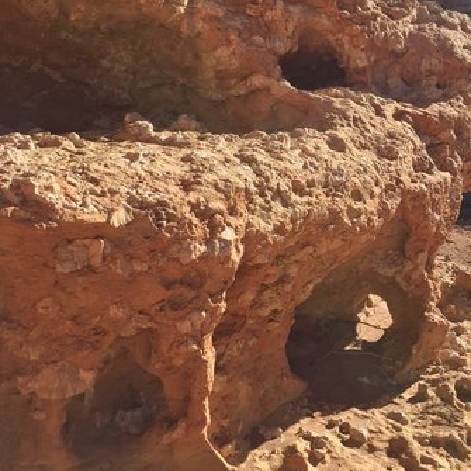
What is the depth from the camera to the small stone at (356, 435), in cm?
362.5
